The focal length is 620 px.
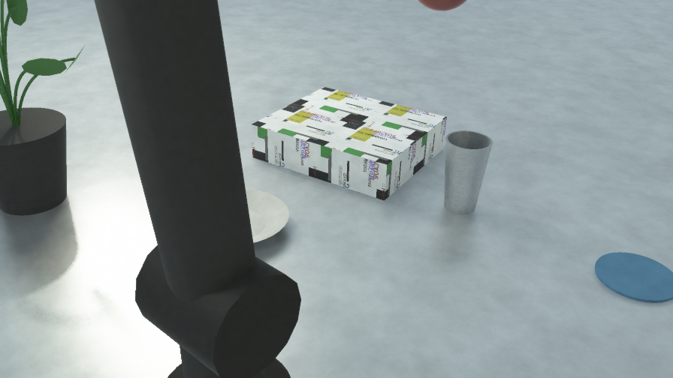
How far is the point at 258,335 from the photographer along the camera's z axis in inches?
19.31

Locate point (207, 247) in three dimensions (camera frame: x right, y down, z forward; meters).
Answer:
(-0.092, 0.042, 0.442)

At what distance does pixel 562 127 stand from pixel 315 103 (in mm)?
489

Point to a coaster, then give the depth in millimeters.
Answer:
[635, 277], 786 millimeters

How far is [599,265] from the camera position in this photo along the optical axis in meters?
0.81

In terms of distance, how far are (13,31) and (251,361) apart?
5.086 feet

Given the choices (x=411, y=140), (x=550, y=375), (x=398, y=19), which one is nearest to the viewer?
(x=550, y=375)

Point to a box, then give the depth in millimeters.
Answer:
(350, 140), 982 millimeters

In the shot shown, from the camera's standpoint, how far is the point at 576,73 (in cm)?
150.2

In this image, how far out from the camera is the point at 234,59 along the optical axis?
152.6 cm

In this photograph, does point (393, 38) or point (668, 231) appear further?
point (393, 38)

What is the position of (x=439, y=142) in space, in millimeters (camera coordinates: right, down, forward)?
(178, -82, 1079)

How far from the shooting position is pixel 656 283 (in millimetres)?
775

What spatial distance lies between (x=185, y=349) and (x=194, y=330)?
0.124 ft

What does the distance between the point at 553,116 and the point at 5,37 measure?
98.2 centimetres

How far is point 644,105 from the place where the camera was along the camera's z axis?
1324 mm

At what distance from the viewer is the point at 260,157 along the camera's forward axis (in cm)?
105.0

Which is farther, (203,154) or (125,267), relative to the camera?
(125,267)

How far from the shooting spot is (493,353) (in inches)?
26.26

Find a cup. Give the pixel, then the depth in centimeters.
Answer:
[465, 169], 87.1 centimeters
